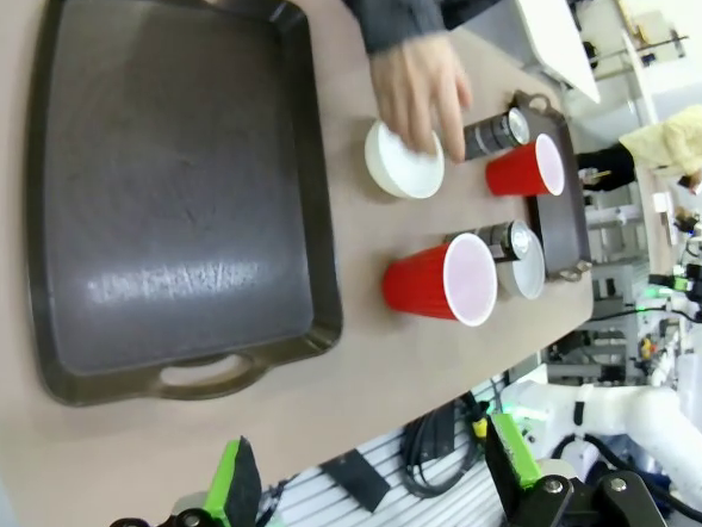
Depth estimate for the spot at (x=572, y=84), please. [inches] 47.0in, roughly.
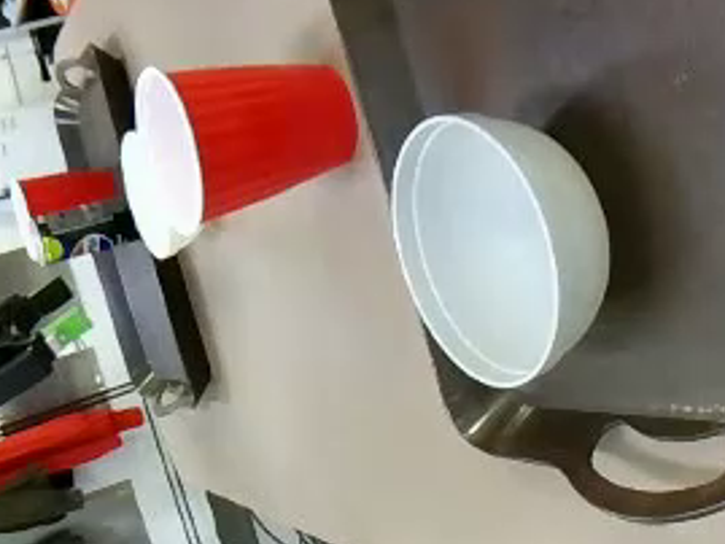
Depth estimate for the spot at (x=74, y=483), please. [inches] 169.6in, roughly.
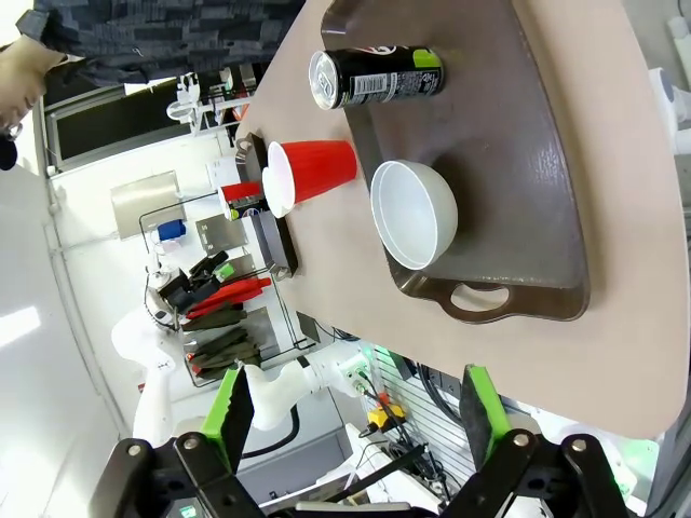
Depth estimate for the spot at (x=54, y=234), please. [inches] 133.4in, roughly.
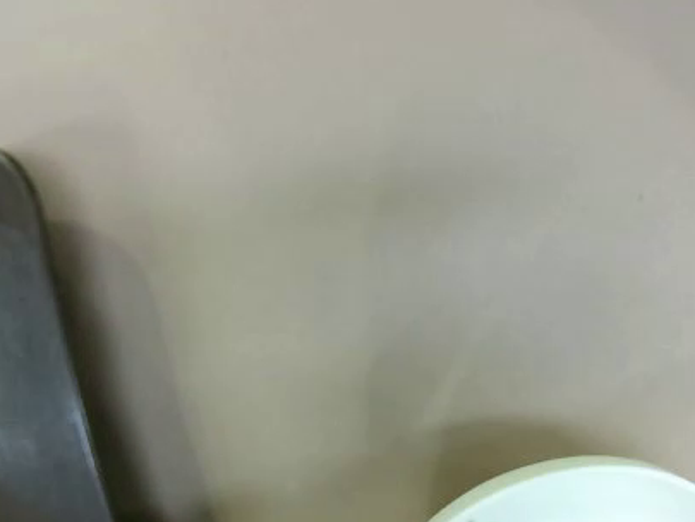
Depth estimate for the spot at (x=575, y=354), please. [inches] 7.4in, roughly.
